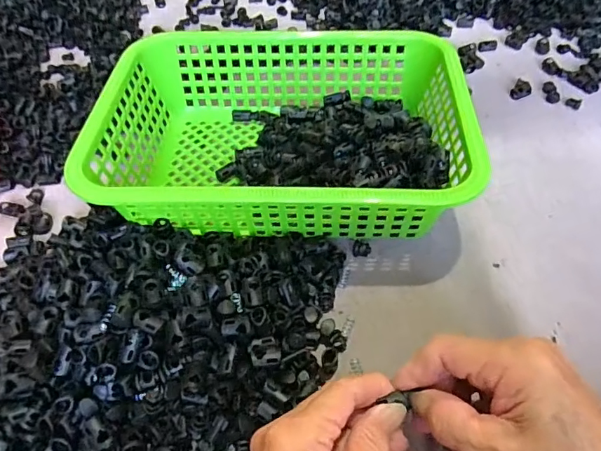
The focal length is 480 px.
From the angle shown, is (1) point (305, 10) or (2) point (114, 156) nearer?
(2) point (114, 156)

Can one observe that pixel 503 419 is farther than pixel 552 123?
No

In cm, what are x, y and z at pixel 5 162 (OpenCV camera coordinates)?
(-28.5, -6.1, 46.4)

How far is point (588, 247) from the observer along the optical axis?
0.378 m

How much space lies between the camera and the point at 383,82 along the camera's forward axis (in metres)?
0.474

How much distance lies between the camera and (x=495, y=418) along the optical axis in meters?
0.224

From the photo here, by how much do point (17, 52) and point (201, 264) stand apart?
1.516 feet

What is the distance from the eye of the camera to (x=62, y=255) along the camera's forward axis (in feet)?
1.151

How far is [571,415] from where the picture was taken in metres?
0.207

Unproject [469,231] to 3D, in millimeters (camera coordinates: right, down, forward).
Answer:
(139, 5, 392)

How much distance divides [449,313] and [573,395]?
13.7 centimetres

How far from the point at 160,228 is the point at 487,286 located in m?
0.246

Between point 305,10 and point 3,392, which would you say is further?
point 305,10

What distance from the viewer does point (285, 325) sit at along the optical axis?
0.324 metres

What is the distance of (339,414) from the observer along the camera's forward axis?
23.8cm

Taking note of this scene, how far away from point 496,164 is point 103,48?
1.606ft

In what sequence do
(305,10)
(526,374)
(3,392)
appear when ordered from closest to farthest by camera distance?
(526,374), (3,392), (305,10)

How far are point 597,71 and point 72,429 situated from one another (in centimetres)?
58.8

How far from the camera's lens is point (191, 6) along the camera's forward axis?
68.3 cm

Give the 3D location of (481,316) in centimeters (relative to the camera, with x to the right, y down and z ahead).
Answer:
(12.8, 6.5, 33.9)

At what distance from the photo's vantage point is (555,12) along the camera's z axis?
0.588 metres

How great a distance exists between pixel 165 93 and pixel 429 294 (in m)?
0.321

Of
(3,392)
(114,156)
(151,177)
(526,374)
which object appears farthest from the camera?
(151,177)
